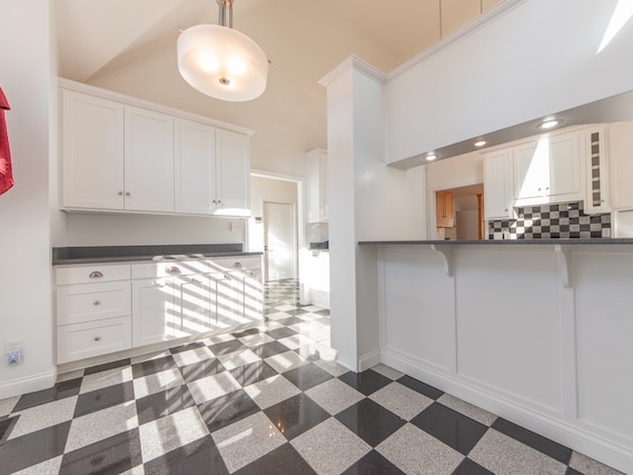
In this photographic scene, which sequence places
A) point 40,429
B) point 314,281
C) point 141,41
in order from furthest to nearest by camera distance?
point 314,281, point 141,41, point 40,429

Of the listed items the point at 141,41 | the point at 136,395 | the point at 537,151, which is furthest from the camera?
the point at 537,151

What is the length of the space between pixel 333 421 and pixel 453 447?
0.59 m

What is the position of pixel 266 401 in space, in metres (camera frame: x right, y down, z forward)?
(-0.31, 1.02, 1.56)

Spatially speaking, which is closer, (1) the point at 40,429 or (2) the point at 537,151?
(1) the point at 40,429

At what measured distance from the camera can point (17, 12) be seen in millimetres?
1617

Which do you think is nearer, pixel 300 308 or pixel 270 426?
pixel 270 426

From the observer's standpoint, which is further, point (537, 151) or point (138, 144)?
point (537, 151)

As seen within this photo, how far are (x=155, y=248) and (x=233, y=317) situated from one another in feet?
3.88

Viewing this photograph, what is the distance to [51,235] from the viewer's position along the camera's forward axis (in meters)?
1.79

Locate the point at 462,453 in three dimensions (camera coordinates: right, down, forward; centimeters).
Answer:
(67, 100, 118)

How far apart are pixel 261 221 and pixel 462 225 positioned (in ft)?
15.7

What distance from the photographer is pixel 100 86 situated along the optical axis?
101 inches

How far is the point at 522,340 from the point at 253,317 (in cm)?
241

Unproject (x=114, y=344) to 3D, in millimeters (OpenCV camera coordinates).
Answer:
(-1688, 888, 2071)

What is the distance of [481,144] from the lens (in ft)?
5.49

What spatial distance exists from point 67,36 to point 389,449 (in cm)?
370

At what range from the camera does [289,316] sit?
336 cm

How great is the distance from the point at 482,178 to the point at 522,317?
258cm

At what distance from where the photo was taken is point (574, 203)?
2.80 meters

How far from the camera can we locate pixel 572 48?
47.3 inches

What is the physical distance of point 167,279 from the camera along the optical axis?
2.35 meters

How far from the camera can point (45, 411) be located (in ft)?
4.80
